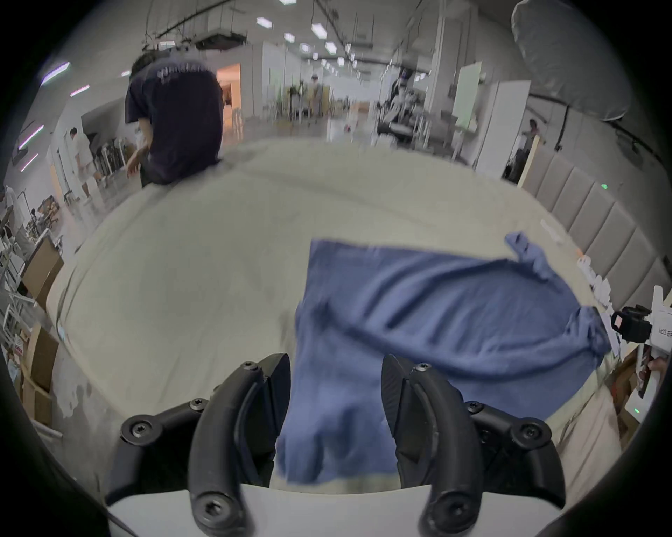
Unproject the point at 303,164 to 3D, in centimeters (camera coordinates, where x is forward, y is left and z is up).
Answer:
(57.3, 10.4, 33.3)

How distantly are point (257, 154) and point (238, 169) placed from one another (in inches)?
7.35

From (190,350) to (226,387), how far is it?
165 millimetres

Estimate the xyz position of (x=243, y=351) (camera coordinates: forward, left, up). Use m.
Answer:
(0.183, 0.097, -0.086)

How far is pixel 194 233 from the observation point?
311mm

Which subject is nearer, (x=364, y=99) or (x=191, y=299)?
(x=191, y=299)

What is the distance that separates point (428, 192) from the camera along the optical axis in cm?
50.4

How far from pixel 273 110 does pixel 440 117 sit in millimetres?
4946

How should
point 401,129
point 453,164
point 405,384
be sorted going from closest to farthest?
point 405,384 → point 453,164 → point 401,129

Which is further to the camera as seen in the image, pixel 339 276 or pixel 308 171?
pixel 308 171

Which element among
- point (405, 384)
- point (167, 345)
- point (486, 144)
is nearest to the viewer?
point (405, 384)

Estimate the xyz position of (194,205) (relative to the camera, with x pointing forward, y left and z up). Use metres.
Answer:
(0.385, 0.342, 0.154)

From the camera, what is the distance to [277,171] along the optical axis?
52.6 centimetres

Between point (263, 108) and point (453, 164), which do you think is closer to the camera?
point (453, 164)

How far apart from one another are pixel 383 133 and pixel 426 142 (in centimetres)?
116.8

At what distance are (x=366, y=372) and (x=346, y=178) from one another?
0.477 meters

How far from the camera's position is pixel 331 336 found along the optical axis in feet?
0.667

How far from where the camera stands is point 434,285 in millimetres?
262

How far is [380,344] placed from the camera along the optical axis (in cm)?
19.8

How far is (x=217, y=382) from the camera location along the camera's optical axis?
0.156 m

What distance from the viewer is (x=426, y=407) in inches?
2.30

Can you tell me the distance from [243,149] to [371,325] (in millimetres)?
960

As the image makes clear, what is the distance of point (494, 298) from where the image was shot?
0.832 feet
